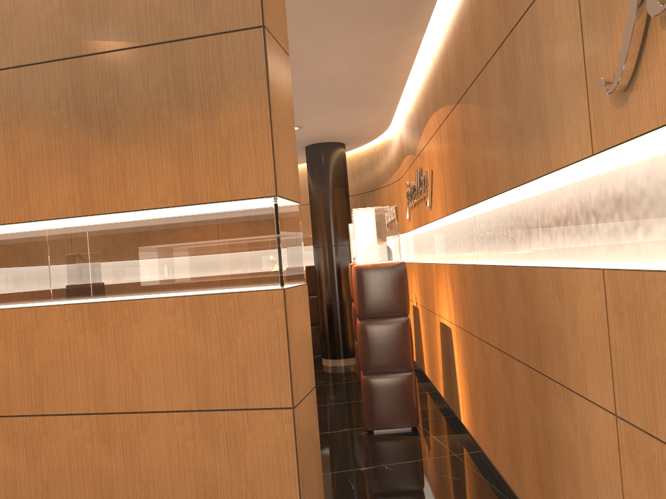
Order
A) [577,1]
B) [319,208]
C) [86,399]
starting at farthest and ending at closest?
[319,208] → [86,399] → [577,1]

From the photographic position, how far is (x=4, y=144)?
2.77m

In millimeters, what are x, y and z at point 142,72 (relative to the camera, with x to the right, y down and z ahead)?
(-867, -808, 2628)

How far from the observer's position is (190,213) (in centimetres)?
259

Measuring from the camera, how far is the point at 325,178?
8521 mm

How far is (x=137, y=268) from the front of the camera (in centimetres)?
263

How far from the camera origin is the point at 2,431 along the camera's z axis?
276 centimetres

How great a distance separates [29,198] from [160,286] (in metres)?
0.79

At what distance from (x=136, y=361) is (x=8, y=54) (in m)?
1.60

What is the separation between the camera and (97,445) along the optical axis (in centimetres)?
267

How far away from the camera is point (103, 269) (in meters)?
2.67

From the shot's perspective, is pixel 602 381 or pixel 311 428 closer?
pixel 602 381

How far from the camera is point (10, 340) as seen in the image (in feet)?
9.05

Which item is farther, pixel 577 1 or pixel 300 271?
pixel 300 271

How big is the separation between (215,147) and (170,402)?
116 centimetres

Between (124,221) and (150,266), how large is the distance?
243mm

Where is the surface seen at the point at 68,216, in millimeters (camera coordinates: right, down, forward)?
(-1237, -154, 2699)

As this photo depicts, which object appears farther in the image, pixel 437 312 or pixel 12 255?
pixel 437 312

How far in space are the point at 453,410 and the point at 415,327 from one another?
241 cm

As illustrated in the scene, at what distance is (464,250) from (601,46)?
247 centimetres

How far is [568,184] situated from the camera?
2.28 meters

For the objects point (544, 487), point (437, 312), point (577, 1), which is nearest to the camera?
point (577, 1)

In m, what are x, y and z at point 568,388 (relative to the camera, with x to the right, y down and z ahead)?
(1.00, 0.59, 2.45)
